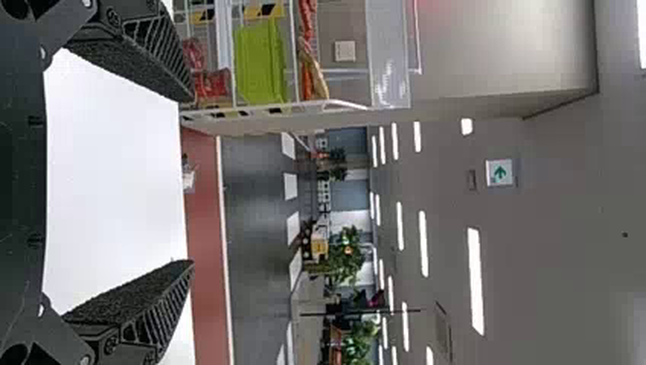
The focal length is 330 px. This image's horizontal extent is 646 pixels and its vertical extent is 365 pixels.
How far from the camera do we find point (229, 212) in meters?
3.343

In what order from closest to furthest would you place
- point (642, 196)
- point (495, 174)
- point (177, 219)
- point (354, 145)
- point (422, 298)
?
1. point (177, 219)
2. point (642, 196)
3. point (495, 174)
4. point (422, 298)
5. point (354, 145)

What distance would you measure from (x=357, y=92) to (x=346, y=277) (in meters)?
7.891

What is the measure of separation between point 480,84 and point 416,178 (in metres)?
4.955

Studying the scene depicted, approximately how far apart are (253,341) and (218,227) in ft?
5.628

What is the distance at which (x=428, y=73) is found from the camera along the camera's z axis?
2043mm

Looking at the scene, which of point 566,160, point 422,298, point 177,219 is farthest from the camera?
point 422,298

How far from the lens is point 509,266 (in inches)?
127.55

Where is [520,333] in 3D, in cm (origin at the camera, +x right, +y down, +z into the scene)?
(186.9, 145.4, 309.9)

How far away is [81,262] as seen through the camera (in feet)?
1.119

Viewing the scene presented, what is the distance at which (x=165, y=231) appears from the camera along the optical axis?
50.1cm

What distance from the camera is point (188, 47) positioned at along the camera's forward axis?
1.407 meters

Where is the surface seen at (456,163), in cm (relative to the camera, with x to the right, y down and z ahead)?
(184.1, -24.3, 455.6)

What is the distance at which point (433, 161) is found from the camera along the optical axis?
5648 millimetres

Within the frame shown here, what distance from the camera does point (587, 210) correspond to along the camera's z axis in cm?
217.1

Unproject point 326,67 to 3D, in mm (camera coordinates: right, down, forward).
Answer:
(23, -720, 2087)

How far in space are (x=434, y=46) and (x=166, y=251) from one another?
2.036m

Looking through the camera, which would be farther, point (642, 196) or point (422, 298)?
point (422, 298)

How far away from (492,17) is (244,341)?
3.651 meters

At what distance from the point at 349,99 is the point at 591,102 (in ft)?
5.059

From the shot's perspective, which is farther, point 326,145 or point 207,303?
point 326,145

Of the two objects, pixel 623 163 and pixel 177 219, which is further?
pixel 623 163

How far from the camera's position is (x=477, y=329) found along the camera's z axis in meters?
3.993
